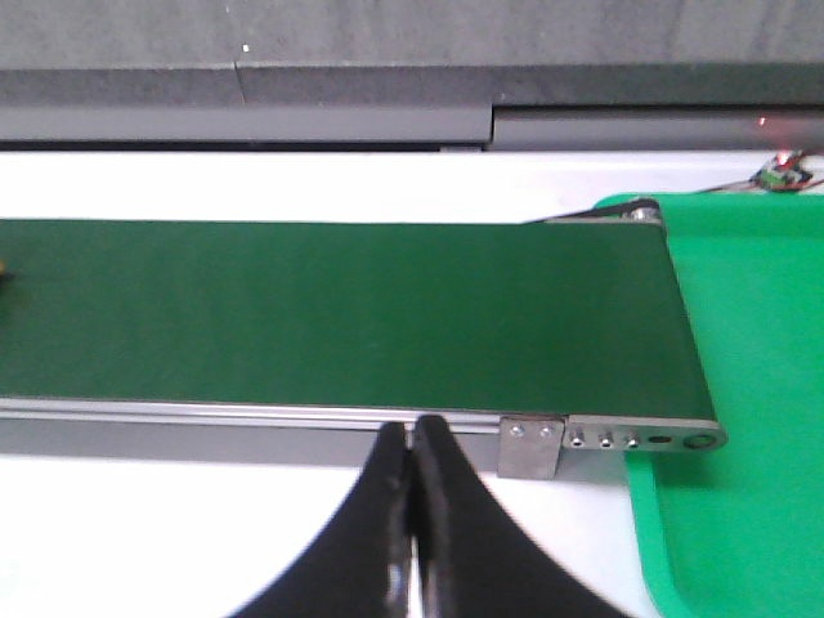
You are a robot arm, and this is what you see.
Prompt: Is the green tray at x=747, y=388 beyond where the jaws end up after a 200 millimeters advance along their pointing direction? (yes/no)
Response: yes

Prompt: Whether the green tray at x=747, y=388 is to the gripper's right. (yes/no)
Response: yes

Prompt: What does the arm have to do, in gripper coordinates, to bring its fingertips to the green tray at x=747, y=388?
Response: 214 millimeters to the right, 126 millimeters down and 257 millimeters forward

